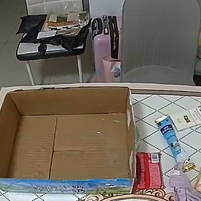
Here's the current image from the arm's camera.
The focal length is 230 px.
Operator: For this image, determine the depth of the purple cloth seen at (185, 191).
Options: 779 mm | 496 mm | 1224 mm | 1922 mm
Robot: 496 mm
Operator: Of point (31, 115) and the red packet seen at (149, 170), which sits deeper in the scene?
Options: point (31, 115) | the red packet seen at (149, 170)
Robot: point (31, 115)
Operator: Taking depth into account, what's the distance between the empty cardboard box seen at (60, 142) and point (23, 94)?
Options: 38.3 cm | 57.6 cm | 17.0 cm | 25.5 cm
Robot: 17.0 cm
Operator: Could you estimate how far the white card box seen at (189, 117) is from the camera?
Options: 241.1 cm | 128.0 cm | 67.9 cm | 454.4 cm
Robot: 67.9 cm
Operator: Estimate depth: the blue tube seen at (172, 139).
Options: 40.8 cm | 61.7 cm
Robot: 61.7 cm
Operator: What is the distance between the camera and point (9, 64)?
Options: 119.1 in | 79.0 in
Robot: 79.0 in
